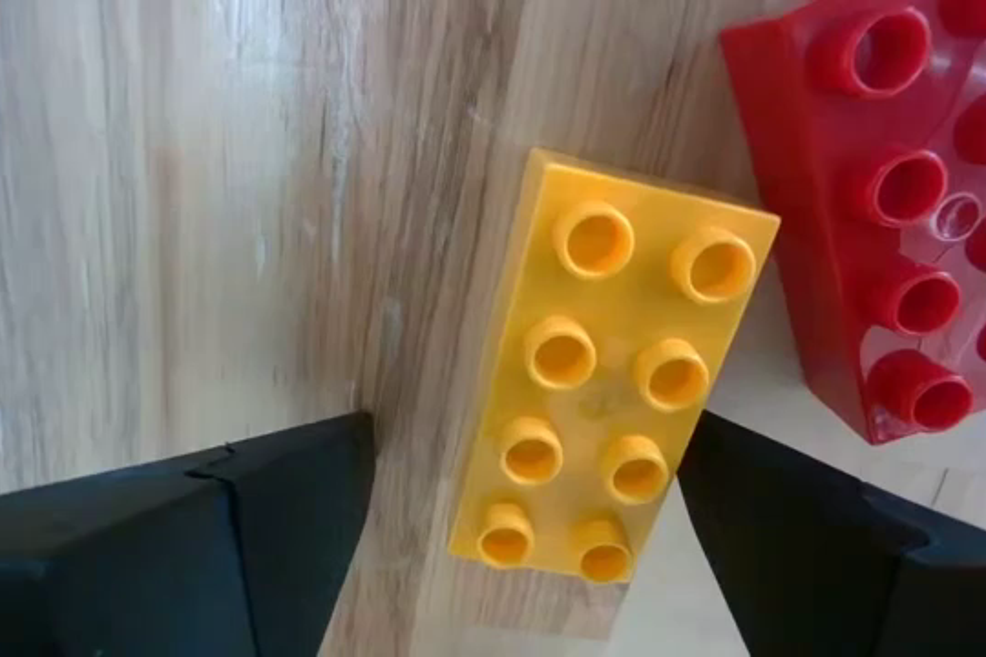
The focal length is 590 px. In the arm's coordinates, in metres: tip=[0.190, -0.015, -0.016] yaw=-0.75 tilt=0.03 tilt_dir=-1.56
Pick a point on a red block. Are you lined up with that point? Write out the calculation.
Red block: pixel (890, 88)
Spot straight below the gripper: (522, 437)
Gap right in the picture ≈ 0.035 m
Gap up in the picture ≈ 0.060 m
Picture right, in the arm's axes = (cos(yaw), sin(yaw)) = (cos(-0.75), sin(-0.75)) = (0.732, -0.682)
Picture up, in the arm's axes = (-sin(yaw), cos(yaw)) = (0.682, 0.732)
Move = gap right * picture right + gap up * picture up = 0.035 * (0.732, -0.682) + 0.060 * (0.682, 0.732) = (0.067, 0.020) m
Goal = tip + move = (0.190, -0.015) + (0.067, 0.020) = (0.257, 0.005) m
Distance to move = sqrt(0.067^2 + 0.020^2) = 0.070 m
Lined up (within 0.02 m)? 0.070 >= 0.02, so no
